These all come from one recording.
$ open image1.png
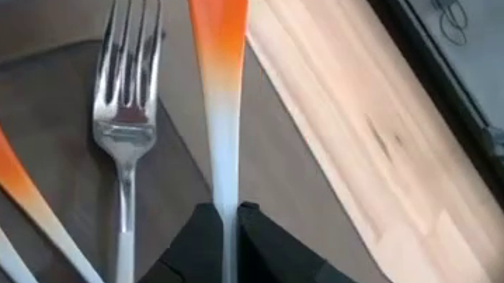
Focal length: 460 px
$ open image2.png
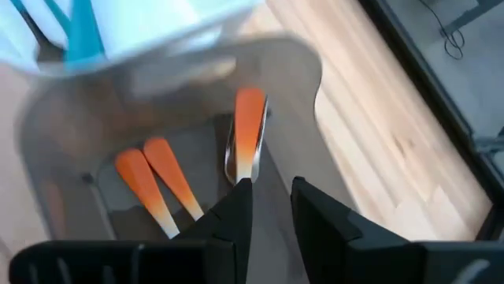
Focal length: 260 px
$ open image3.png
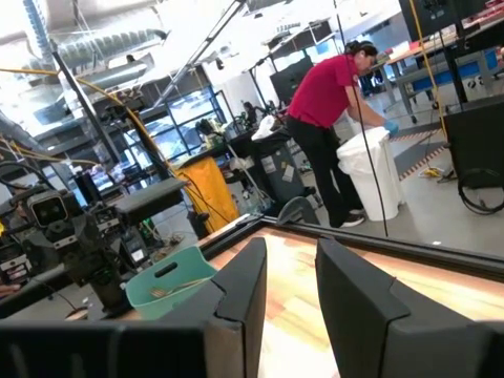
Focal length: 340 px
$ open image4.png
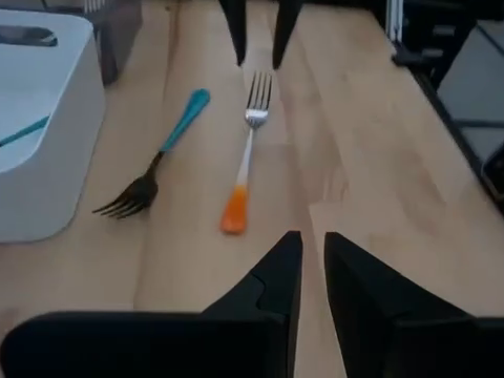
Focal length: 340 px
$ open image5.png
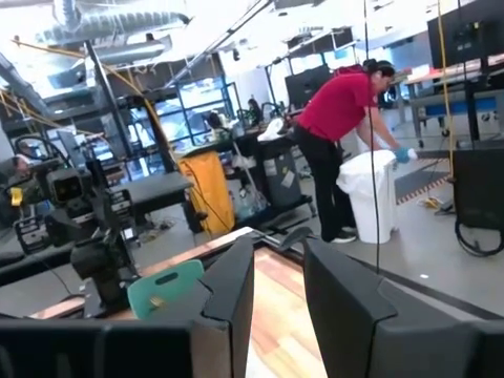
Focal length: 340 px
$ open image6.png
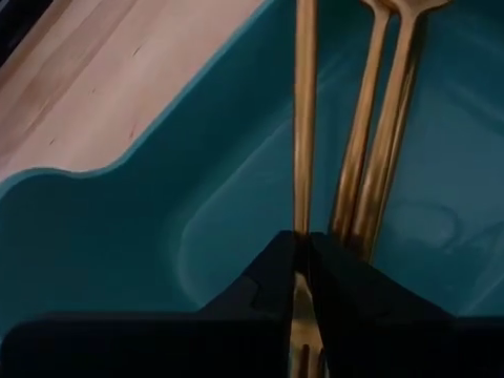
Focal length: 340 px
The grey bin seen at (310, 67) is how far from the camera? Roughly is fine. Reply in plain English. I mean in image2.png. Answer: In camera coordinates, the grey bin seen at (310, 67) has a depth of 25 cm.
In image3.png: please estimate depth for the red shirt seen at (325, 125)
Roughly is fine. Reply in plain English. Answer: The camera sees the red shirt seen at (325, 125) at a depth of 233 cm.
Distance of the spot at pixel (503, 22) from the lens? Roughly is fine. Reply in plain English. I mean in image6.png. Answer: The image puts the spot at pixel (503, 22) at a depth of 13 cm.
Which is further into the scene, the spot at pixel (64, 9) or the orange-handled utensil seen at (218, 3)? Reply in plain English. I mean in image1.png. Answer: Checking the spot at pixel (64, 9) against the orange-handled utensil seen at (218, 3), the farther from the camera turns out to be the spot at pixel (64, 9).
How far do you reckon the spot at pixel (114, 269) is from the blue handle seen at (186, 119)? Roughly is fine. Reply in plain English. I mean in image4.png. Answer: The real-world distance between the spot at pixel (114, 269) and the blue handle seen at (186, 119) is approximately 17 cm.
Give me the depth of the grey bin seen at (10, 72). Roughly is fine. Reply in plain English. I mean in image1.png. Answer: The distance from the camera to the grey bin seen at (10, 72) is 17 cm.
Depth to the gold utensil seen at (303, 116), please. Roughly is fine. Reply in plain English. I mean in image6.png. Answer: The z-distance from the camera to the gold utensil seen at (303, 116) is 12 cm.
